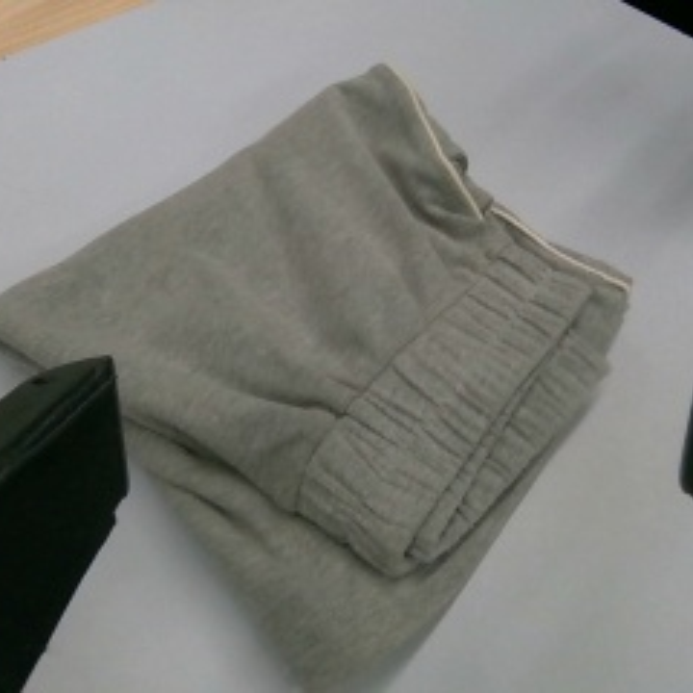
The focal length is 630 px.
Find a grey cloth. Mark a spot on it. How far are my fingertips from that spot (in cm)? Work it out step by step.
Where the fingertips would meet: pixel (391, 388), depth ~ 11.4 cm
Grey cloth: pixel (356, 336), depth ~ 23.6 cm
Ahead = object depth - fingertip depth = 23.6 - 11.4 = 12.2 cm
Right of the fingertips ~ -0.3 cm
Down from the fingertips ~ -1.1 cm
Straight-line distance = sqrt(ahead**2 + right**2 + down**2) = sqrt(12.2**2 + (-0.3)**2 + (-1.1)**2) = 12.3 cm
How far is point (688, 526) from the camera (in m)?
0.246
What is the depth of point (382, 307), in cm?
24.4
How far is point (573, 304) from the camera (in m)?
0.257
